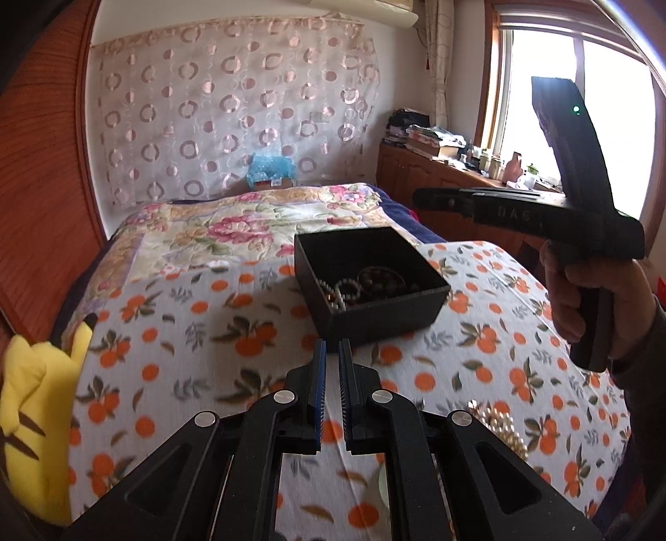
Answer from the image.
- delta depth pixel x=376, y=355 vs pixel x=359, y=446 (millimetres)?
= 168
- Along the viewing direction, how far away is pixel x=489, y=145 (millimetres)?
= 1532
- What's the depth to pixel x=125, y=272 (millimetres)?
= 649
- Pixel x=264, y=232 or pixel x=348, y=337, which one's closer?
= pixel x=348, y=337
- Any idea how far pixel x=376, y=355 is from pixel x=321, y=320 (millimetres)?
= 64
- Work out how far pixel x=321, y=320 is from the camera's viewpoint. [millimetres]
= 229
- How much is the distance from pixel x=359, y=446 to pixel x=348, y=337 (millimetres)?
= 156
